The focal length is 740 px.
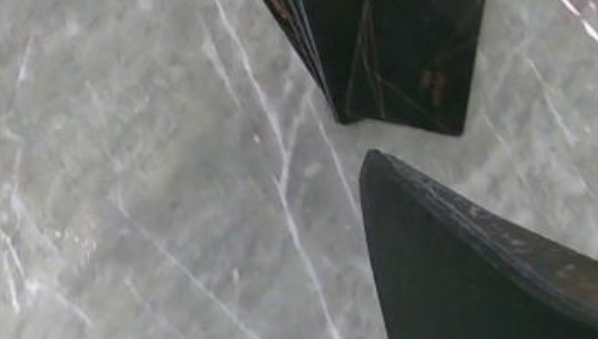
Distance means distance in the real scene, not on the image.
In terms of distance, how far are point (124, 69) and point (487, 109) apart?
6.70 inches

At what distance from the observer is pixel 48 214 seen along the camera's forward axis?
33.4 centimetres

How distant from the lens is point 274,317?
349 millimetres

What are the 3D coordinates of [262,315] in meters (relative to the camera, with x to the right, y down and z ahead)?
(-0.018, 0.065, 0.348)

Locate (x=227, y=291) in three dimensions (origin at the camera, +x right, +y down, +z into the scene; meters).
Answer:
(-0.034, 0.055, 0.346)

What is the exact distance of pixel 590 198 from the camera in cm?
36.9

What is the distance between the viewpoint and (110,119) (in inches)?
13.32

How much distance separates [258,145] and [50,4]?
119mm

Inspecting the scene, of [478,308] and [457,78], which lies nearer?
[478,308]

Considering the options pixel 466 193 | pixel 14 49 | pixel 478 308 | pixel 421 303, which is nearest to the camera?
pixel 478 308

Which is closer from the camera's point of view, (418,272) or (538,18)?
(418,272)

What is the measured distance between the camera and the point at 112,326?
0.338 m

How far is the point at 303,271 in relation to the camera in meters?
0.351

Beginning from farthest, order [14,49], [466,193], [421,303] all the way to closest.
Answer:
[466,193] > [14,49] > [421,303]

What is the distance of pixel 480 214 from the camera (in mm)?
115

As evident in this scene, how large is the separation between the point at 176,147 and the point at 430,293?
0.239 metres

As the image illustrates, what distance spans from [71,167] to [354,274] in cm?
13.9

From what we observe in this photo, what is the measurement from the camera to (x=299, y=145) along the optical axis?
351 mm

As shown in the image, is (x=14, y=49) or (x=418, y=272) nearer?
(x=418, y=272)

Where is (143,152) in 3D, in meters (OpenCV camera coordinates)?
(-0.073, -0.008, 0.340)

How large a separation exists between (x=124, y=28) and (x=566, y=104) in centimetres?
20.9

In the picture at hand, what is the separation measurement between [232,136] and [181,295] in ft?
0.249

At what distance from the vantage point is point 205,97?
0.344 metres
